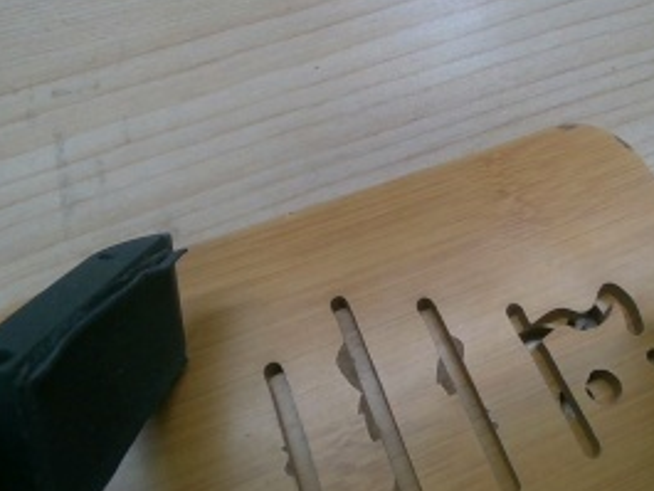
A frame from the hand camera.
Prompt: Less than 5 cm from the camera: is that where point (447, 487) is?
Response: No

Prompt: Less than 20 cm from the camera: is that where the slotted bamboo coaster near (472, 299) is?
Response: Yes

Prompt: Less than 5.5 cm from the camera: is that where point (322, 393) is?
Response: No

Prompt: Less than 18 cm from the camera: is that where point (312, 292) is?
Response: Yes

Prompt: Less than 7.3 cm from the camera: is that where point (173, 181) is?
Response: No

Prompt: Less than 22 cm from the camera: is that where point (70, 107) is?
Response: Yes

